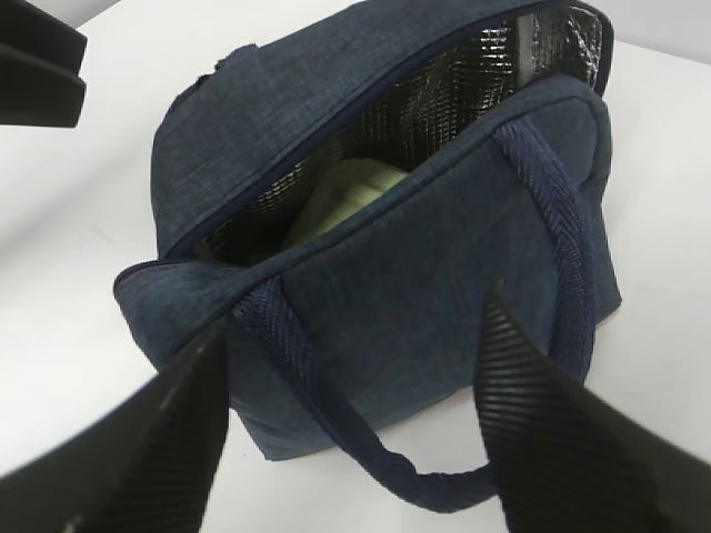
### Distance from camera: which is greater, the point at (348, 255) or the point at (594, 471)?
Options: the point at (594, 471) | the point at (348, 255)
the point at (348, 255)

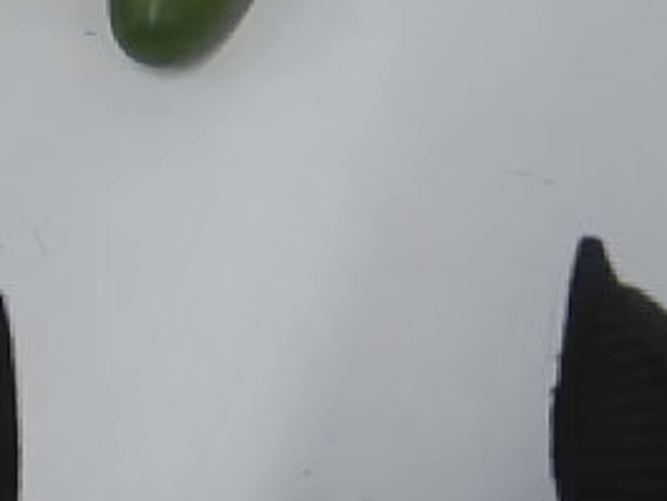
### Distance from camera: which is greater, the point at (643, 484) or the point at (220, 270)?
Options: the point at (220, 270) | the point at (643, 484)
the point at (220, 270)

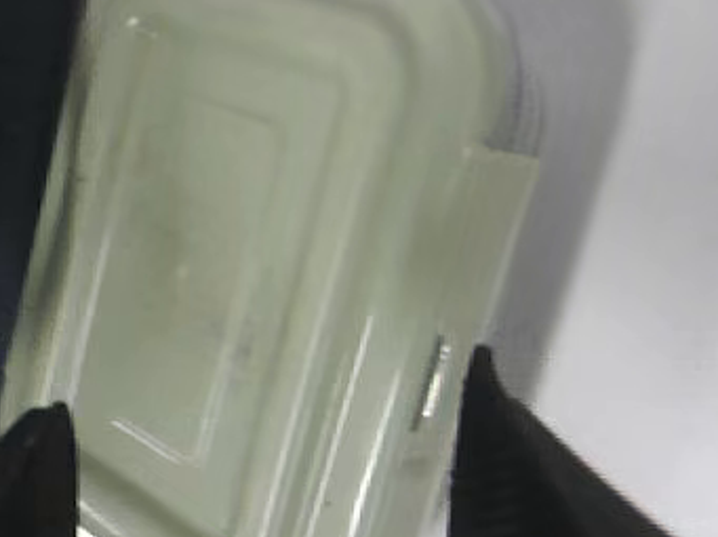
### Distance from camera: which is greater, the point at (285, 312) or the point at (497, 321)?
Options: the point at (497, 321) | the point at (285, 312)
the point at (497, 321)

